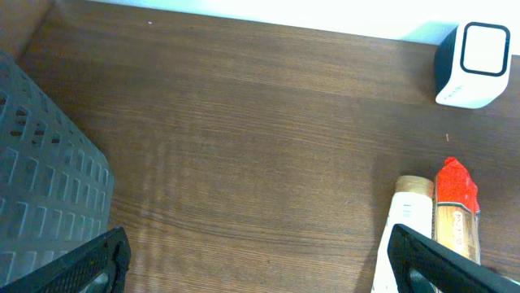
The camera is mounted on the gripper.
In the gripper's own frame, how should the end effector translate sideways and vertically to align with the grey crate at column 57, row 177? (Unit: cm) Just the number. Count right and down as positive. -20.6, 7.2
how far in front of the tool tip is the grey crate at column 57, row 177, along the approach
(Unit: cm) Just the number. 15.3
